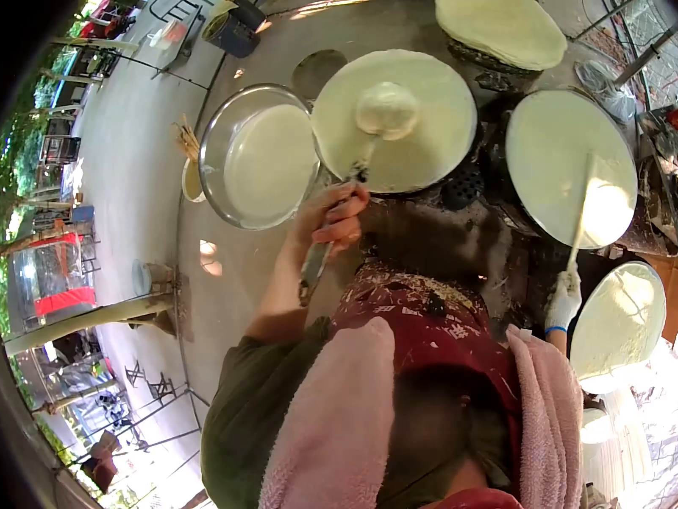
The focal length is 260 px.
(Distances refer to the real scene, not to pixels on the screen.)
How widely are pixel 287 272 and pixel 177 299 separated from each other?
221.0 centimetres

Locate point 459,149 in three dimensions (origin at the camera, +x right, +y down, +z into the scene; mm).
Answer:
(249, -229, 484)

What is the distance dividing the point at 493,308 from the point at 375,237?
729mm

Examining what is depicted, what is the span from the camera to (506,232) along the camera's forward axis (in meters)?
1.111

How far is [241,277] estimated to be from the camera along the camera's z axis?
1.743 m

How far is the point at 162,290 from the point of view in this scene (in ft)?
6.413

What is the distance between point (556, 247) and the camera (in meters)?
0.589

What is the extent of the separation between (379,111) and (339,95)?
28.6cm

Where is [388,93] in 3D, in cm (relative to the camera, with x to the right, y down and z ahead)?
(6.4, -23.9, 32.8)

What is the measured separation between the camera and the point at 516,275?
3.591 ft

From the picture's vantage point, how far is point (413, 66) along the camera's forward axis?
0.480 m

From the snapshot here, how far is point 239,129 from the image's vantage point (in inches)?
36.26

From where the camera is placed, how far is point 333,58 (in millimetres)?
927

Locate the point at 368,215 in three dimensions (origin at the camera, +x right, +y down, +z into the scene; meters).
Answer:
(0.149, -0.204, 1.338)

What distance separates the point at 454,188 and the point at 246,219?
694 millimetres

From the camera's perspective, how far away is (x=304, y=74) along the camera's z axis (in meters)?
0.993

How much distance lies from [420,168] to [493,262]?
2.918 feet
